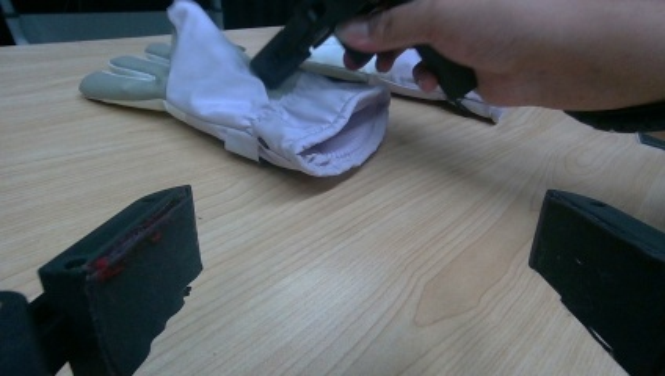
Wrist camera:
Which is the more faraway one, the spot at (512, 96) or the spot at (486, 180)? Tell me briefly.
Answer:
The more distant is the spot at (486, 180).
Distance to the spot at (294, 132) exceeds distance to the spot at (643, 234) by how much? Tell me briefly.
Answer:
I'd say 5.5 inches.
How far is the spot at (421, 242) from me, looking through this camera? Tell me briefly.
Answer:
The depth is 7.3 inches.
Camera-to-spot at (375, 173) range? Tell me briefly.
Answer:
Approximately 9.3 inches.
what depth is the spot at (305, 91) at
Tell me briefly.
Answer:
The depth is 9.9 inches.
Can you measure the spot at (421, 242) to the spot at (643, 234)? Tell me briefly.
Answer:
My estimate is 4.8 inches.
